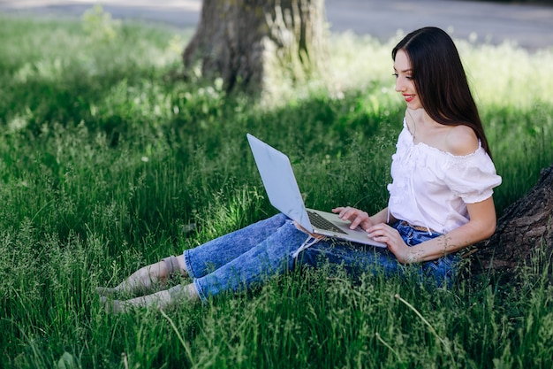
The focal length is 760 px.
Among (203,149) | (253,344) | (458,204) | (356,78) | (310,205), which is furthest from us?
(356,78)

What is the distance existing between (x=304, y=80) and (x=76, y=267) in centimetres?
382

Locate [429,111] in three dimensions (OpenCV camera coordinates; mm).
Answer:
(612, -293, 3025)

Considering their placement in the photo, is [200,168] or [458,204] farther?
[200,168]

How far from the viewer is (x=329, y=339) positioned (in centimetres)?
262

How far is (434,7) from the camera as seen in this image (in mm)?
15406

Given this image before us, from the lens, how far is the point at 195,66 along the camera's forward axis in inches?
252

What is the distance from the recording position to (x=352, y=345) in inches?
100

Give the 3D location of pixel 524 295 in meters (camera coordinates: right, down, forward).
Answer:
(0.88, 0.39, 2.68)

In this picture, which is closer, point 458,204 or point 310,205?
point 458,204

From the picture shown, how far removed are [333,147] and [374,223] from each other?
5.59 ft

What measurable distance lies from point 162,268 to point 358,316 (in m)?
0.96

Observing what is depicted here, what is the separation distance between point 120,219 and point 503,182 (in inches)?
81.0

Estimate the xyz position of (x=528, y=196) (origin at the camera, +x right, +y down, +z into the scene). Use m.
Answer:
(1.09, 0.05, 3.28)

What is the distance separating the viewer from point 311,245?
2.99 m

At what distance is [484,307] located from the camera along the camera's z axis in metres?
2.67

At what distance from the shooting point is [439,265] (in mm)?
2965

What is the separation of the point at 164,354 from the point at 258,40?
4.16 meters

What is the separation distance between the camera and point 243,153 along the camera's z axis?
4887mm

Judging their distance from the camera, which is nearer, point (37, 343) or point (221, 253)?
point (37, 343)

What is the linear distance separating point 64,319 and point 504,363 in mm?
1599

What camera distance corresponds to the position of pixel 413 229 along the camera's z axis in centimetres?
313

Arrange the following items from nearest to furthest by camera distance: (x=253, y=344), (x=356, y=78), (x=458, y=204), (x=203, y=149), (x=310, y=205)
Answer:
(x=253, y=344), (x=458, y=204), (x=310, y=205), (x=203, y=149), (x=356, y=78)
